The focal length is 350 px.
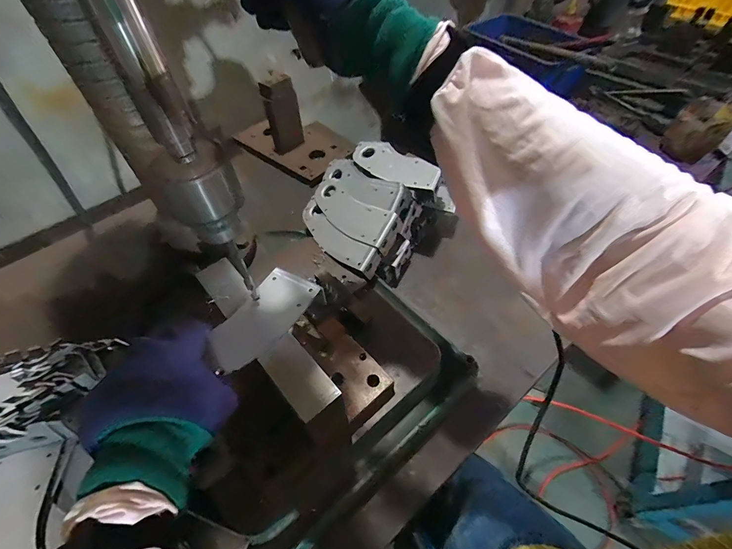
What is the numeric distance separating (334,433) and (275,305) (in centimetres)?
18.7

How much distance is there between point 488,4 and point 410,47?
1.780m

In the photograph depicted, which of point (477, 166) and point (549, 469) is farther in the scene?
point (549, 469)

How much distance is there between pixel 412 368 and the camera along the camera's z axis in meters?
0.464

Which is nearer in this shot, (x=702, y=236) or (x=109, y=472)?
(x=702, y=236)

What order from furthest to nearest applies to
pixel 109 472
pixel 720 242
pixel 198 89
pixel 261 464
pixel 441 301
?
pixel 198 89 → pixel 441 301 → pixel 261 464 → pixel 109 472 → pixel 720 242

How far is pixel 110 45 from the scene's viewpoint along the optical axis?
0.169 m

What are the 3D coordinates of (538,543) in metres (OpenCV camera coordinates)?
(0.229, 0.360, 0.479)

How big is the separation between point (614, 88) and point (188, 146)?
1.081m

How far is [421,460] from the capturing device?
17.49 inches

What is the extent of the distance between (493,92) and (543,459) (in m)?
1.222

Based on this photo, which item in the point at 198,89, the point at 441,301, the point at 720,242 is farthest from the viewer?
the point at 198,89

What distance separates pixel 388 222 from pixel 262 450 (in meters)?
0.350

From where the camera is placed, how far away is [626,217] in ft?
0.717

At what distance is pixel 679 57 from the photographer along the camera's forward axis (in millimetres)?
870

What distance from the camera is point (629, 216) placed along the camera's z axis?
21.8 cm

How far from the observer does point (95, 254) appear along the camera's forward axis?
0.698 m

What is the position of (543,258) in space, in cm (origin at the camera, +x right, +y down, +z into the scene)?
(13.1, -1.2, 26.8)

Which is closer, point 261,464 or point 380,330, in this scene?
point 261,464

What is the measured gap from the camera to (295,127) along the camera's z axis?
31.74 inches

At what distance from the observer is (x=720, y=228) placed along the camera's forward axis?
0.201 m

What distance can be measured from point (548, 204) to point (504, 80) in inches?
3.42

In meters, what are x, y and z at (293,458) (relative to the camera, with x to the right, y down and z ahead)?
(-0.086, 0.216, 0.409)
